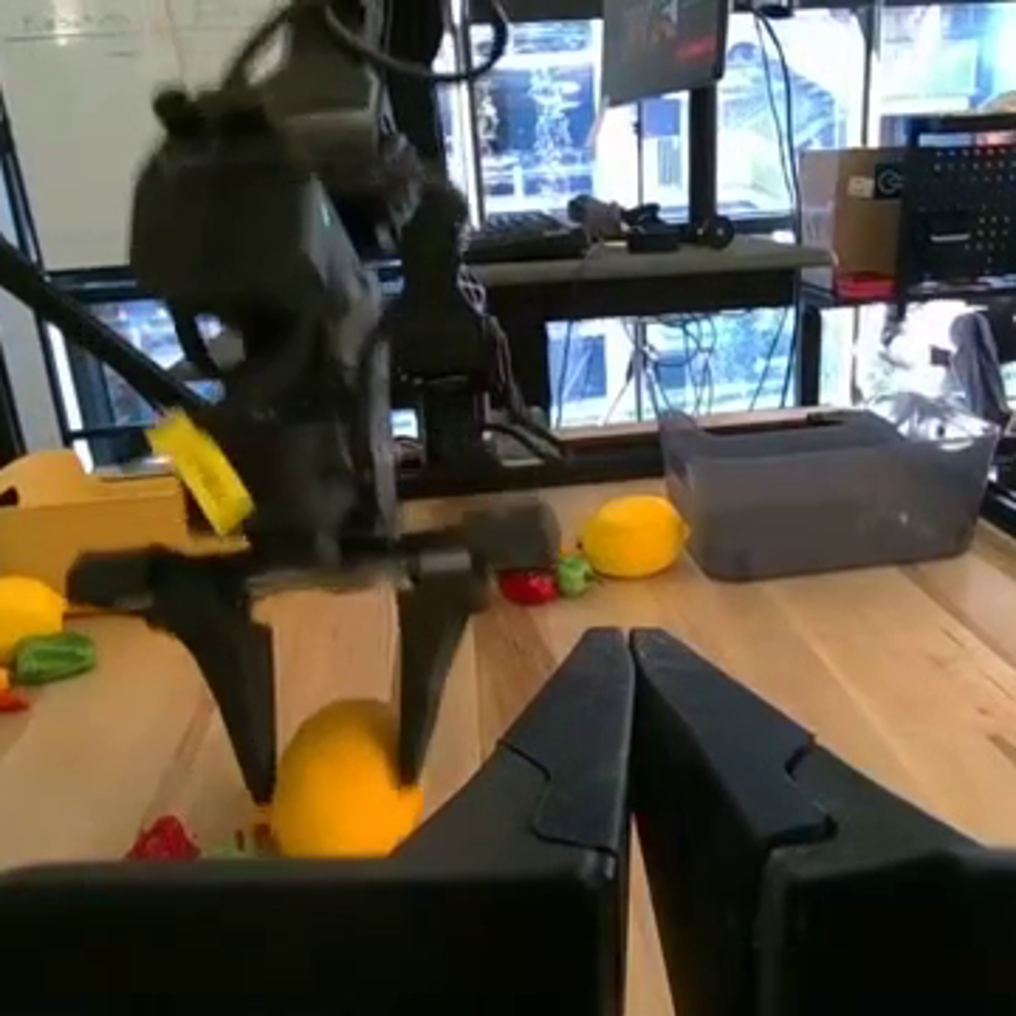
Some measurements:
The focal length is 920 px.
### Which of the yellow lemon-like fruit at (345,808) or the yellow lemon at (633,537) could the wrist camera touch with a shorter straight move?
the yellow lemon-like fruit

### Where should a robot be, left or right of the green pepper at (57,658), to pull it away from the side edge of the picture it's nearest?
right

### If you removed whichever of the green pepper at (57,658) or the yellow lemon is further left in the image, which would remain?
the yellow lemon

### If a robot cleared objects in order of distance from the camera, nearest first, would the yellow lemon-like fruit at (345,808) be cleared before the yellow lemon?
yes

### In a mirror-image copy of the picture, is the yellow lemon farther right than the yellow lemon-like fruit at (345,808)?
no

### Cropping away the half of the image without the yellow lemon-like fruit at (345,808), which half would be kept, right or left?
left

